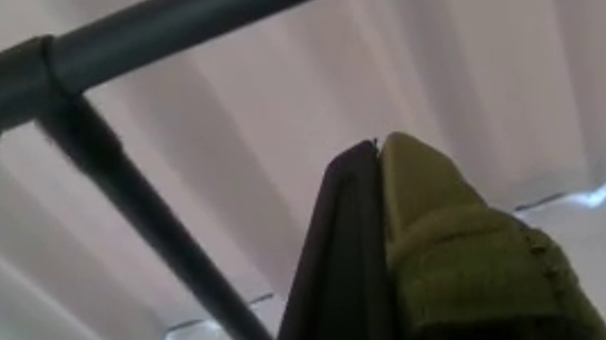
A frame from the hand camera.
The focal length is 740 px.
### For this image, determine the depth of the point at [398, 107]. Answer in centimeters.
That's 126.8 centimeters.

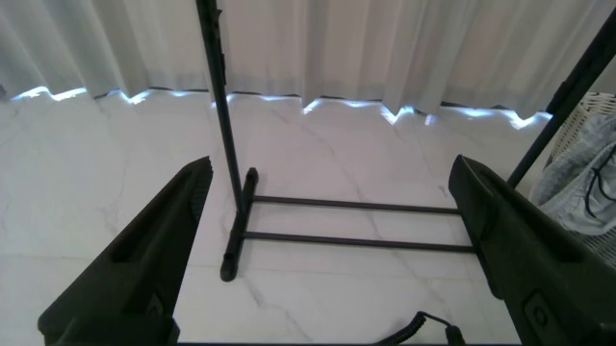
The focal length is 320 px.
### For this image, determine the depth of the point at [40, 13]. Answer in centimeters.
That's 119.0 centimeters.

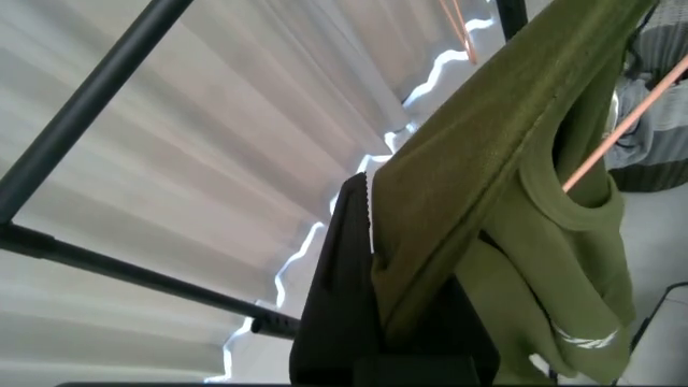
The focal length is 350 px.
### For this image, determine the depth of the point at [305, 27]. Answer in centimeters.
That's 113.9 centimeters.

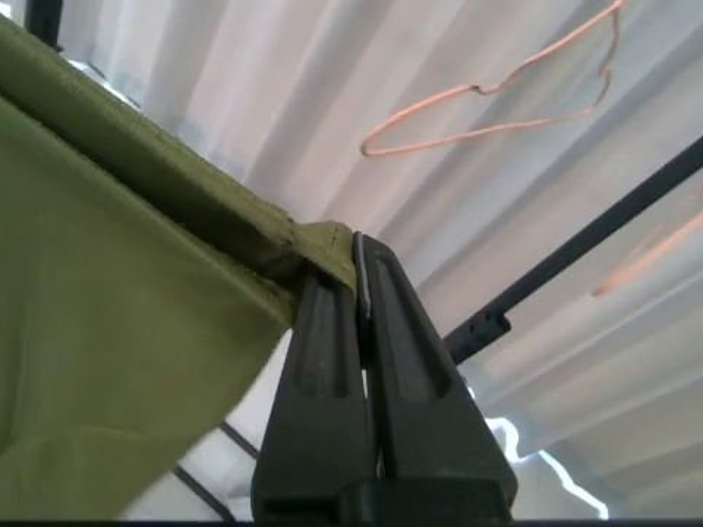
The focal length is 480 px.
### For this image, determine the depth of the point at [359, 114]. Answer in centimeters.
That's 126.8 centimeters.

